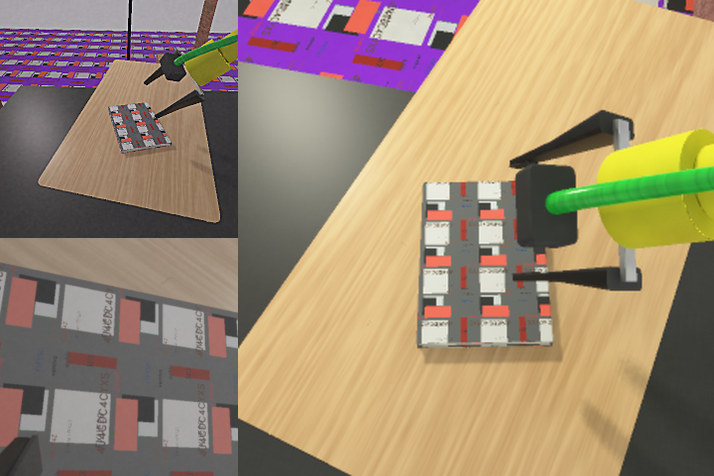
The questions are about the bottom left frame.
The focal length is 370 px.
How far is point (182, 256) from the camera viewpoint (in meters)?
0.234

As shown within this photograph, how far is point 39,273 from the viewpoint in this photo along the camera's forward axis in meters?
0.188

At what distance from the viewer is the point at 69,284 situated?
7.54 inches

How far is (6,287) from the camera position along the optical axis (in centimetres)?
18.1

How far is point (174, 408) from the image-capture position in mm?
190

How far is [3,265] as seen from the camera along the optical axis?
184 mm

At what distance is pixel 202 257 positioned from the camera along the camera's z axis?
0.239 m

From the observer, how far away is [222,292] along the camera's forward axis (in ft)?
0.776
